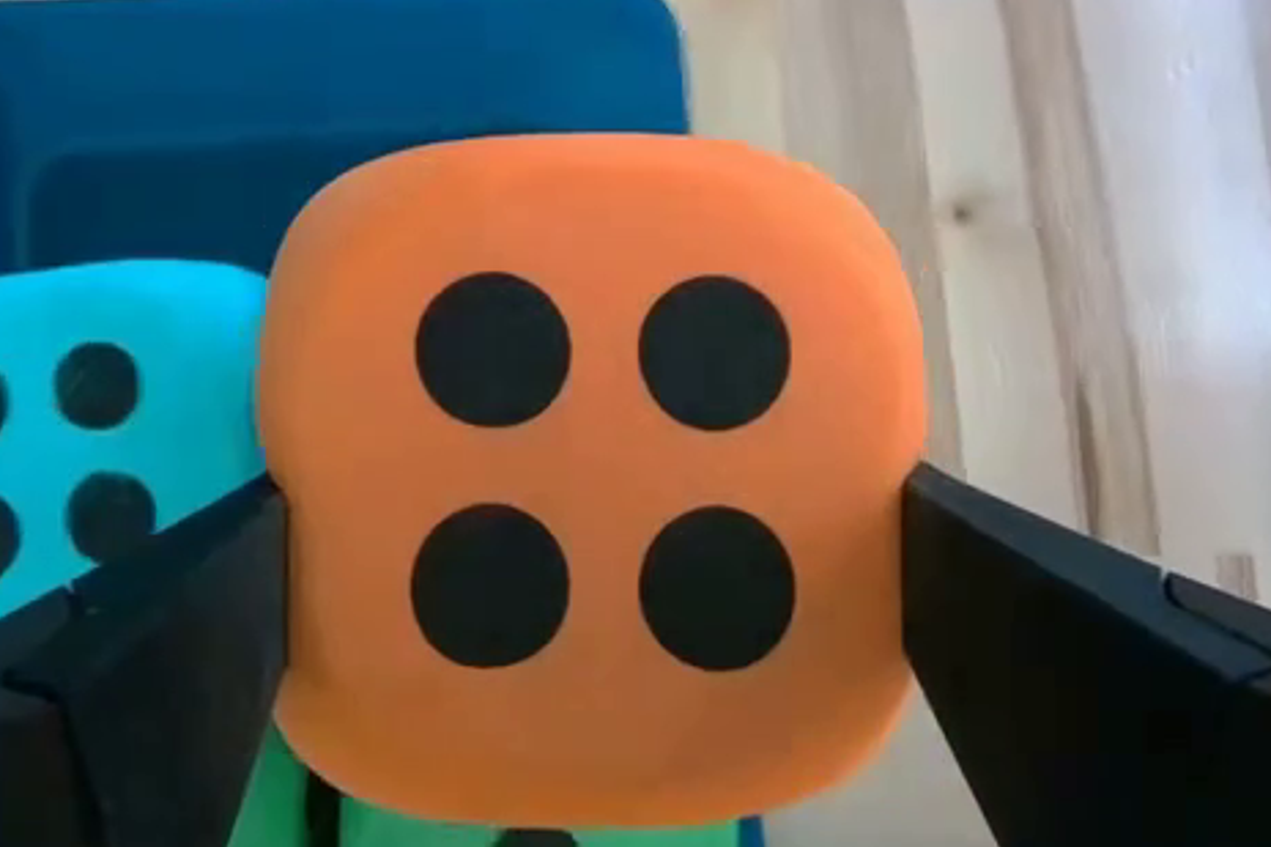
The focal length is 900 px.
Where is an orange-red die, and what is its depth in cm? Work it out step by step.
Pixel: (593, 379)
Edges: (278, 481), (899, 481)
Size in pixels = 899 − 278 = 621 px
True size ≈ 6.8 cm
Distance from the camera = focal length × true size ÷ size in pixels = 900 × 6.8 ÷ 621 = 9.9 cm
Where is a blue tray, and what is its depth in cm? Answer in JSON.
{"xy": [69, 132], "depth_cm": 25.0}
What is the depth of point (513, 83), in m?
0.245
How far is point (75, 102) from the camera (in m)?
0.235
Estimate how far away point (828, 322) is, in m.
0.098
